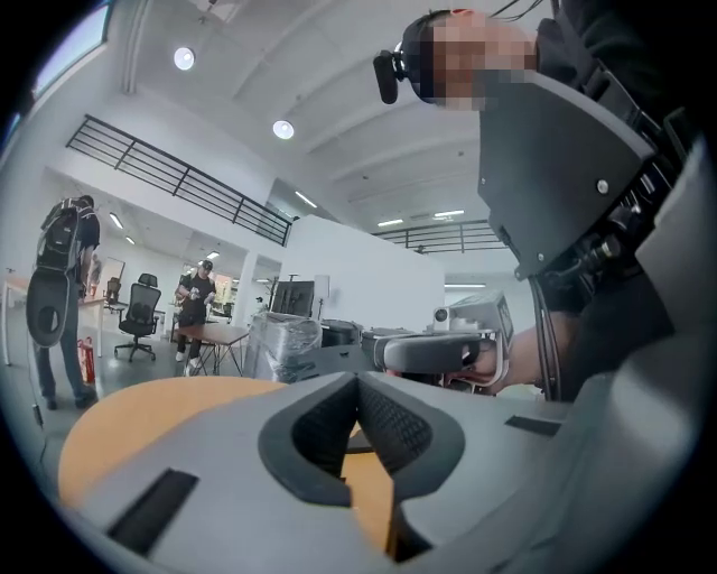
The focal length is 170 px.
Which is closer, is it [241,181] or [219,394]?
[219,394]

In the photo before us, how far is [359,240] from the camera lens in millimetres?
4473

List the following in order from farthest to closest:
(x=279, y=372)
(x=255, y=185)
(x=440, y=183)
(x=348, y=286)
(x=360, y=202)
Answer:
(x=360, y=202) > (x=440, y=183) > (x=255, y=185) > (x=348, y=286) > (x=279, y=372)

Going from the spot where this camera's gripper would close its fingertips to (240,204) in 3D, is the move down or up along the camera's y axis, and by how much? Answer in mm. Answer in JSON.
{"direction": "up", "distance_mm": 2723}

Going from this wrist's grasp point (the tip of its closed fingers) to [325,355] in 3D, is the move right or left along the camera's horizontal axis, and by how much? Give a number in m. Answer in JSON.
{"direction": "left", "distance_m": 0.318}

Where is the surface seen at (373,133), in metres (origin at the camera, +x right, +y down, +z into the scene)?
(0.569, -5.712, 5.208)

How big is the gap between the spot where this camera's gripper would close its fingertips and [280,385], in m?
1.377

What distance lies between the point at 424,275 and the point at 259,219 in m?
5.932

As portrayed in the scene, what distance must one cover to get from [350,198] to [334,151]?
3.094m

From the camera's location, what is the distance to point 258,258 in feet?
19.248

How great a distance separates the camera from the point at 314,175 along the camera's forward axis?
722.8 cm

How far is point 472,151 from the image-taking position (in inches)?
187.19

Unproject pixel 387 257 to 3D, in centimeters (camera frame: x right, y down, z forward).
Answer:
(66.8, -60.9, 392.1)

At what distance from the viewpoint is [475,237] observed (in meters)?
5.164

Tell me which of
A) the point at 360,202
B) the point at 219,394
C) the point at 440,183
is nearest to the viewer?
the point at 219,394

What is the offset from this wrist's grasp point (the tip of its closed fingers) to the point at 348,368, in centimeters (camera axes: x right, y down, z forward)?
(-10.3, 77.8, 142.6)

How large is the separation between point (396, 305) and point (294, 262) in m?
4.038

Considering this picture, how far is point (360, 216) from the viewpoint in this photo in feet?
34.262

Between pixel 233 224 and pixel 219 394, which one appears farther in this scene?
pixel 233 224

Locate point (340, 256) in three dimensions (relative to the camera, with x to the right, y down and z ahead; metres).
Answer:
(-0.530, -0.761, 4.713)

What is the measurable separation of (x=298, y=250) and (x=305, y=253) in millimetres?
464

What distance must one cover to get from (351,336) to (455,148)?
7.472 m

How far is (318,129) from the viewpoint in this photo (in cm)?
517.5

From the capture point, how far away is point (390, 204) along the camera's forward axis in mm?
8942

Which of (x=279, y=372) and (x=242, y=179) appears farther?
(x=242, y=179)

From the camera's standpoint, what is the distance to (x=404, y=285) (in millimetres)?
3556

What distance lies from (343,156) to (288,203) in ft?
13.232
